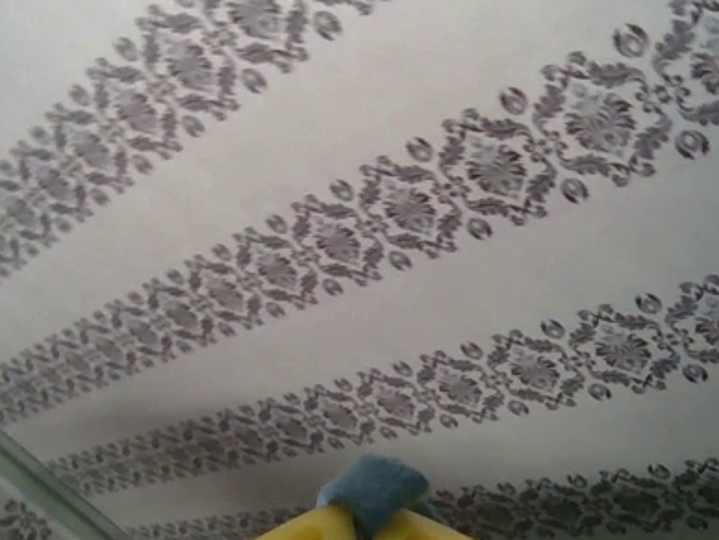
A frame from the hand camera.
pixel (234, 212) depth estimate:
46.9 centimeters
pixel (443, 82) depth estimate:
35.1 centimeters
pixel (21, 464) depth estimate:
88.0 centimeters
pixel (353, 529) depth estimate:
8.3 centimeters
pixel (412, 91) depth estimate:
36.2 centimeters
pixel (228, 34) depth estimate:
38.3 centimeters
